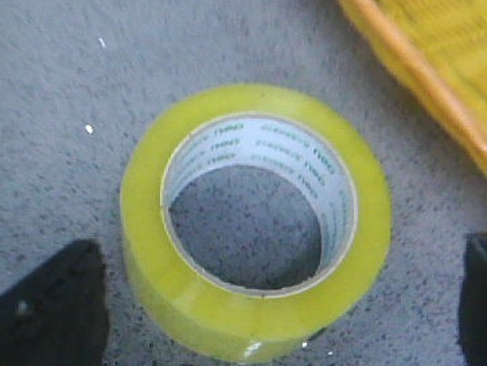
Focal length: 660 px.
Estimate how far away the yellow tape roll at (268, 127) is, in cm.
26.8
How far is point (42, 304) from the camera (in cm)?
8.7
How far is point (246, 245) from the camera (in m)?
0.309
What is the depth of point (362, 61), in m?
0.369
